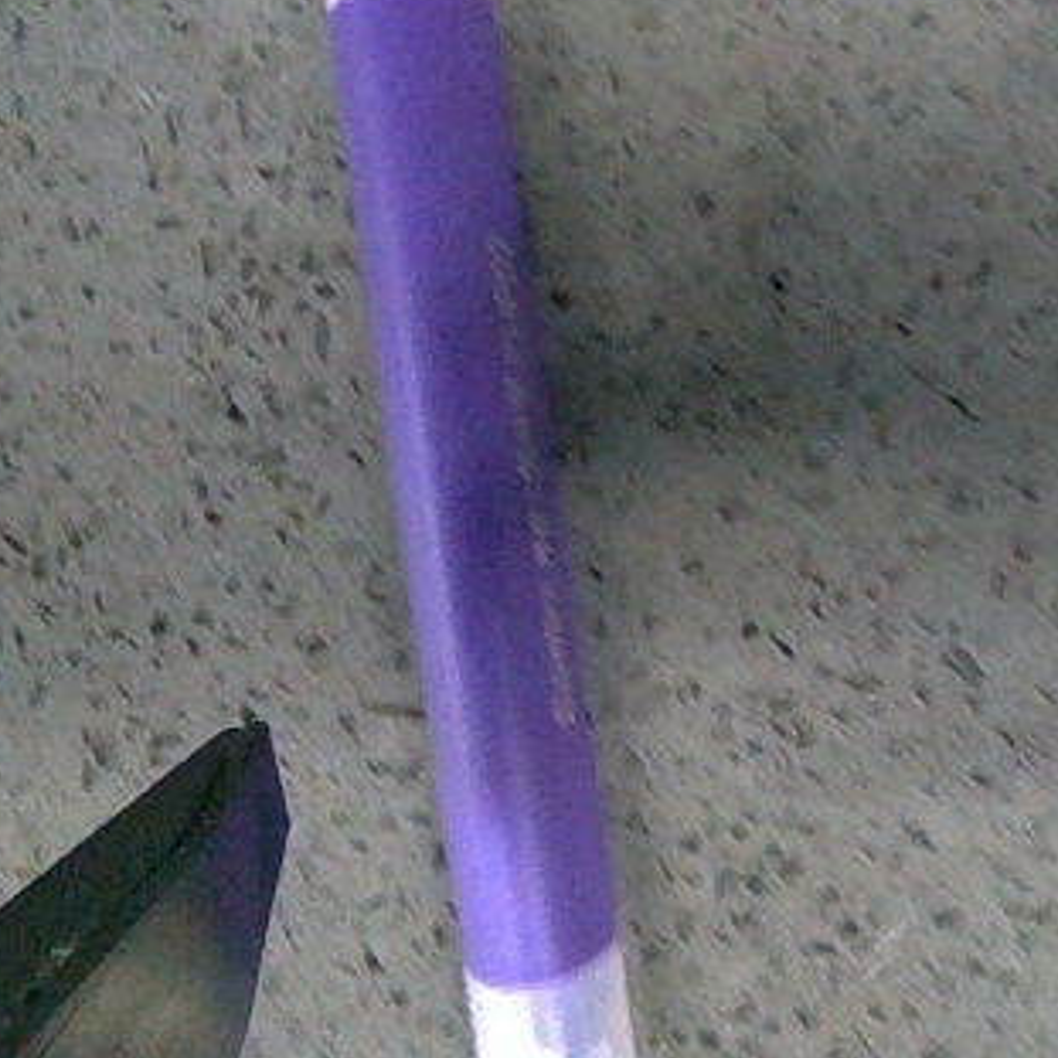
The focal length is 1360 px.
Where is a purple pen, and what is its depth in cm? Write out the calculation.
Location: (443, 226)
Edges: (413, 622), (571, 599)
Apparent span = √((571 − 413)² + (622 − 599)²) = 160 px
Physical span ≈ 1.4 cm
Depth = focal length × physical span / apparent span = 1360 × 1.4 / 160 = 11.9 cm
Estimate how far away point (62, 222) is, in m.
0.135
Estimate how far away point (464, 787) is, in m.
0.122
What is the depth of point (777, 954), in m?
0.132
